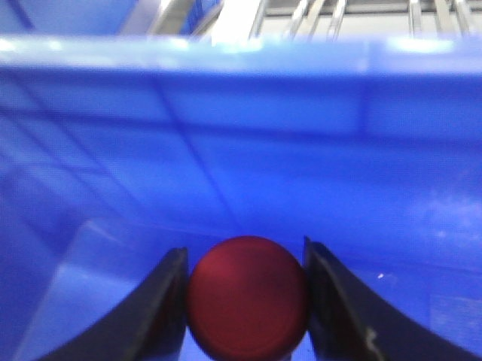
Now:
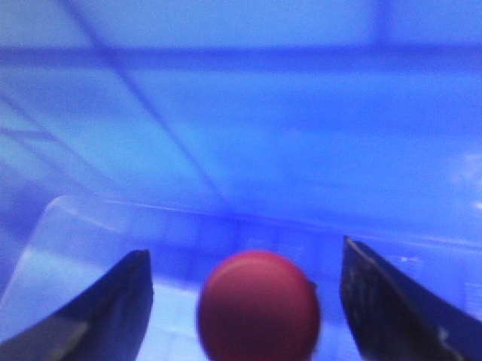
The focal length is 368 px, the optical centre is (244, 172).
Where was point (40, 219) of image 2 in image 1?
[72, 239]
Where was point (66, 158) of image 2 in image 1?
[113, 189]
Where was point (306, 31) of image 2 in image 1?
[313, 122]
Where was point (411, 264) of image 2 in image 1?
[387, 279]
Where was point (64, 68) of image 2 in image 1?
[140, 130]
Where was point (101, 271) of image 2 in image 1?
[129, 281]
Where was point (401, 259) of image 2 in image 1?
[379, 275]
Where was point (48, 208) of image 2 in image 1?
[80, 230]
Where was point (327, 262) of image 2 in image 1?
hidden
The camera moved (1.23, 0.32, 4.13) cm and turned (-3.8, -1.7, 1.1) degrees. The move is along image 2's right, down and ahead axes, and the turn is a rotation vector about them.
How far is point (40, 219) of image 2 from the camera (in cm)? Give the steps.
Same point in image 1: (72, 239)
Lens distortion: small
With the camera's turn undone = (72, 239) rotated by (3.8, 1.7, -1.1) degrees = (88, 216)
Parallax in x = 88 - 40 = 48 px
Pixels from centre = 88 - 244 = -156 px
Depth = (focal length * move right - pixels from centre * move ahead) / parallax = (368 * 1.23 - (-156) * 4.13) / 48 = (452.64 - (-644.28)) / 48 = 1096.92 / 48 = 22.9 cm
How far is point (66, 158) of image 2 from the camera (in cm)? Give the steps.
Same point in image 1: (113, 189)
Lens distortion: small
With the camera's turn undone = (113, 189) rotated by (3.8, 1.7, -1.1) degrees = (125, 167)
Parallax in x = 125 - 66 = 59 px
Pixels from centre = 125 - 244 = -119 px
Depth = (focal length * move right - pixels from centre * move ahead) / parallax = (368 * 1.23 - (-119) * 4.13) / 59 = (452.64 - (-491.47)) / 59 = 944.11 / 59 = 16.0 cm
